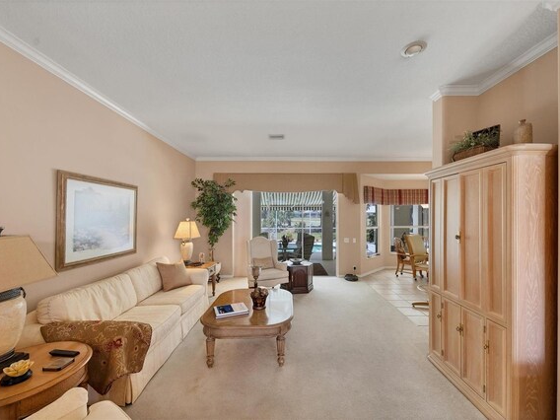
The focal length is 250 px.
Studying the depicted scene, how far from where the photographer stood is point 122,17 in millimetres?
1722

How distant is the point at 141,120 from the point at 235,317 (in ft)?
9.76

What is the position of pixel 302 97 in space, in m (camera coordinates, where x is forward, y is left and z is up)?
(2.80, -0.25, 1.25)

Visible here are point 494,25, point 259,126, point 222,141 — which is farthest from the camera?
point 222,141

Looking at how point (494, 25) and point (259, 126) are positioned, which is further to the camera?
point (259, 126)

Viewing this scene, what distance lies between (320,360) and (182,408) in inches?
52.7

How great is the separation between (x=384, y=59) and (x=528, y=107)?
4.21 feet

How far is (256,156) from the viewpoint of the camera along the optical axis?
5642 millimetres

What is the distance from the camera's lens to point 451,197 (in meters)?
2.28

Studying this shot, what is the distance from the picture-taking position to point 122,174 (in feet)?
11.1

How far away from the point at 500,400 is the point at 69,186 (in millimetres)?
4036

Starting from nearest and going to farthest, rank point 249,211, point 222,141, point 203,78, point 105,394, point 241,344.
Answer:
point 105,394, point 203,78, point 241,344, point 222,141, point 249,211

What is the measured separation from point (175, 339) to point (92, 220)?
1.61m

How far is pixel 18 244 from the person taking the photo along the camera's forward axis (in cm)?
153

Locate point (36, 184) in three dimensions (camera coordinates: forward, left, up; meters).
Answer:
(2.25, 2.07, 0.22)

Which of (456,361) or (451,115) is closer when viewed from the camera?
(456,361)

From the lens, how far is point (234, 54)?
2073 mm

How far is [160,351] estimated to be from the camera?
2.57 meters

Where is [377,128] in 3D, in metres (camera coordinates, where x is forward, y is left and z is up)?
(3.83, -1.50, 1.25)

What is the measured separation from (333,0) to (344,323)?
3525 mm

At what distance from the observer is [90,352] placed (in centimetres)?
177

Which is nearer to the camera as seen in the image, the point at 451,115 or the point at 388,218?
the point at 451,115

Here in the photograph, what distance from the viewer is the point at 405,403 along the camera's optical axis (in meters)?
2.02
